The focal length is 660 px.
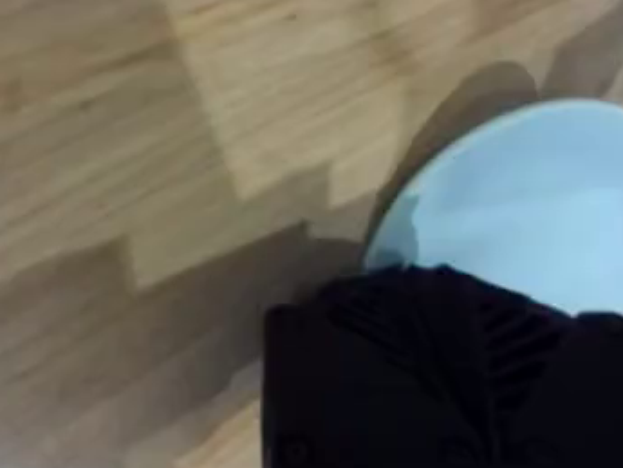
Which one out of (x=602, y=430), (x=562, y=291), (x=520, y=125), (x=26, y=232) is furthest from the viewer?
(x=562, y=291)

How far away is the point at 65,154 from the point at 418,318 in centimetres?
9.8

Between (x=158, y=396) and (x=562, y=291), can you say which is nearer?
(x=158, y=396)

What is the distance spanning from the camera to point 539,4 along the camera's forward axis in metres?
0.22

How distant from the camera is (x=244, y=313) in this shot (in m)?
0.17

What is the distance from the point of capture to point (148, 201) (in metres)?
0.13

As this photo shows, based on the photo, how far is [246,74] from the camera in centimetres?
13.6

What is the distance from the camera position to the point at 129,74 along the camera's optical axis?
11.5 cm

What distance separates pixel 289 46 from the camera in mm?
142

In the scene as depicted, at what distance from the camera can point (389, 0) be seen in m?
0.16

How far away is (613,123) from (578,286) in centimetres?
5.4

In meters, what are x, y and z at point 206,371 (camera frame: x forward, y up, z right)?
(0.169, -0.036, -0.027)

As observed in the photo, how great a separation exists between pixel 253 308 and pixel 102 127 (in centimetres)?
7.3

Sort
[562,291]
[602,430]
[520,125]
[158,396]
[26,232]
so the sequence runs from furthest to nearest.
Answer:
[562,291], [520,125], [158,396], [602,430], [26,232]

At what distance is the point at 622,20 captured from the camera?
0.28 meters

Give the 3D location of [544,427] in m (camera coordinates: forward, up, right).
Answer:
(0.135, -0.038, 0.046)

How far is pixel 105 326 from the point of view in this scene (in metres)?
0.14

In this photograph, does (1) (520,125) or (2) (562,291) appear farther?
(2) (562,291)

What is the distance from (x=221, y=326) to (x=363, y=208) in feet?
0.18

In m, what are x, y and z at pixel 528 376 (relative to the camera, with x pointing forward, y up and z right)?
(0.150, -0.031, 0.047)

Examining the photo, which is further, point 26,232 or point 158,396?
point 158,396

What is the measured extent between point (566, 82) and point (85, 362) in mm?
209

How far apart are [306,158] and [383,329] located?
4.7 centimetres
